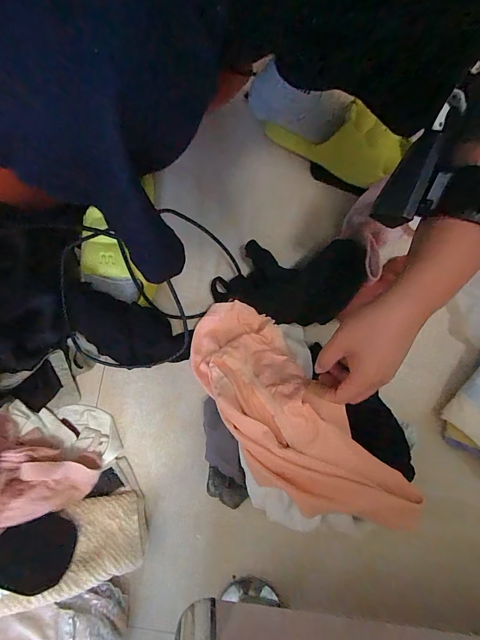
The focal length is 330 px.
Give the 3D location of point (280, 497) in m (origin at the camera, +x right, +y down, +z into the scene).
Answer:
(0.047, 0.209, 0.373)

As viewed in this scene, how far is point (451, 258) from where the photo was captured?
291 millimetres

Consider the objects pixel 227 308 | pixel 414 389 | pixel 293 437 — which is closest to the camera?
pixel 293 437

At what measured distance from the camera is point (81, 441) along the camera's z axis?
0.399 m

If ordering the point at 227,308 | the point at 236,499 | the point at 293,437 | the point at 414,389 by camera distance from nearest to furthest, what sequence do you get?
the point at 293,437 < the point at 236,499 < the point at 227,308 < the point at 414,389

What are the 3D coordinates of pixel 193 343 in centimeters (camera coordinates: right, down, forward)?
(-6.5, 3.4, 45.3)

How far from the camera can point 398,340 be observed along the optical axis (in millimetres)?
315

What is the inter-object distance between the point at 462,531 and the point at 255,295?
0.396m

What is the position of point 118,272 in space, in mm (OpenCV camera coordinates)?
(-163, -61, 445)

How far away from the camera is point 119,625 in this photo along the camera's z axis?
1.055ft

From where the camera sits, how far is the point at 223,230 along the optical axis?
52.3cm

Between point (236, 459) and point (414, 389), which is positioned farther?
point (414, 389)

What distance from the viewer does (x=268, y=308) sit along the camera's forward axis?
0.489 meters

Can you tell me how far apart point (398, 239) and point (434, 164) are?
26.3 centimetres

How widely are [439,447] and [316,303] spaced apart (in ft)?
0.851

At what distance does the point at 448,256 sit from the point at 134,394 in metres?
0.376

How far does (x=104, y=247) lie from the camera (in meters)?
0.434

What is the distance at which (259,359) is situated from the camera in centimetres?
43.1

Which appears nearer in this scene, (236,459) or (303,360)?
(236,459)

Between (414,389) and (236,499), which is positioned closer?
(236,499)

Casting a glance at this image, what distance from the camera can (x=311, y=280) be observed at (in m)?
0.506

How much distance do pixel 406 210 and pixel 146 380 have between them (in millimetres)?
351

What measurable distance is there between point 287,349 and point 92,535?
32.3 centimetres
